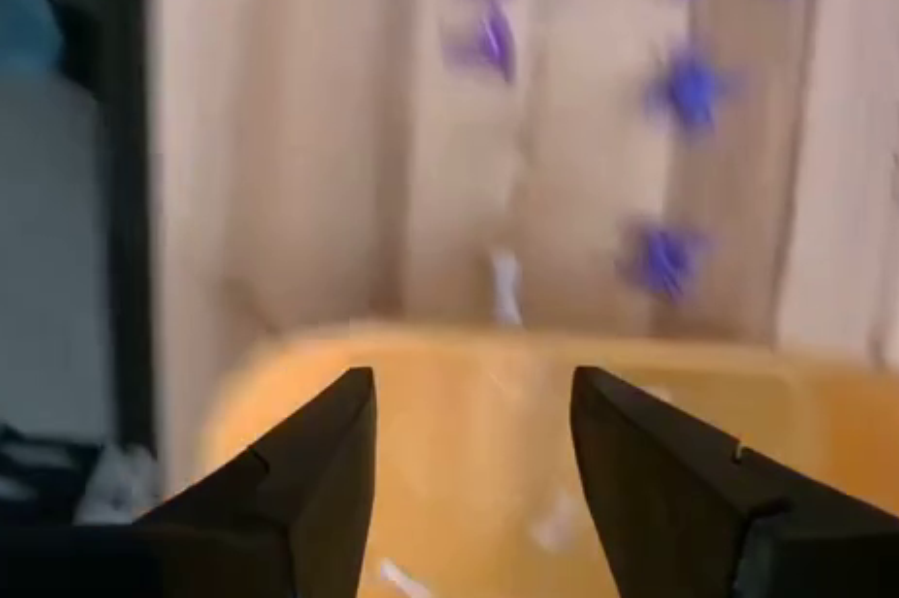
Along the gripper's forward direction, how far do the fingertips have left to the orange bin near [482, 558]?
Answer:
8.9 centimeters.
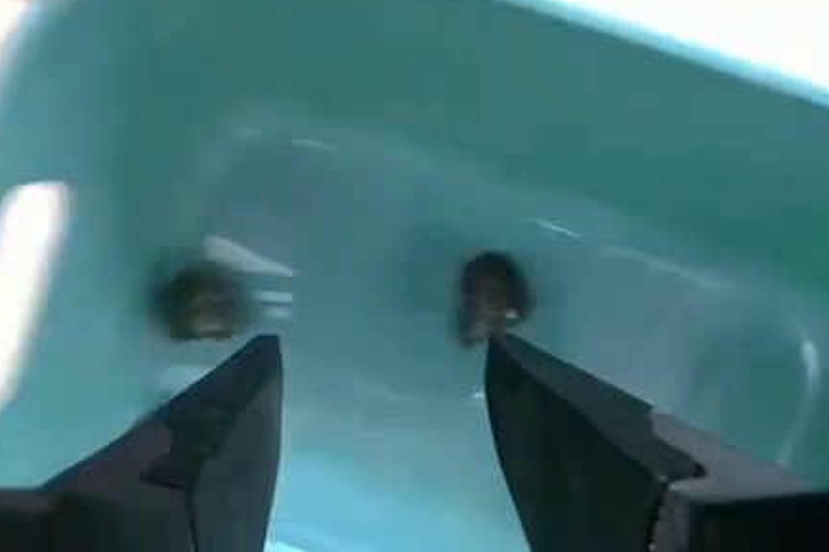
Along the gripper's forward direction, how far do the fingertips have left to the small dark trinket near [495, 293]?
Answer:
4.5 centimeters.
